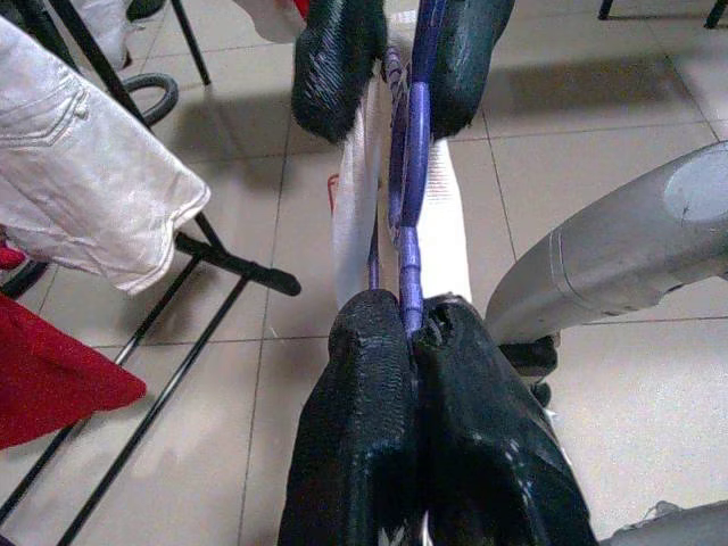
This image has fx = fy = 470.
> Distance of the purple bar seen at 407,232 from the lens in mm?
92
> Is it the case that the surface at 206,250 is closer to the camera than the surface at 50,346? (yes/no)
No
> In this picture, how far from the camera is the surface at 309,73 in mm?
95
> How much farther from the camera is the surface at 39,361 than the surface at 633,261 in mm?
242
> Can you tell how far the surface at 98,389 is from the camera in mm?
706
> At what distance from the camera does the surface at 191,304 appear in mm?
1033
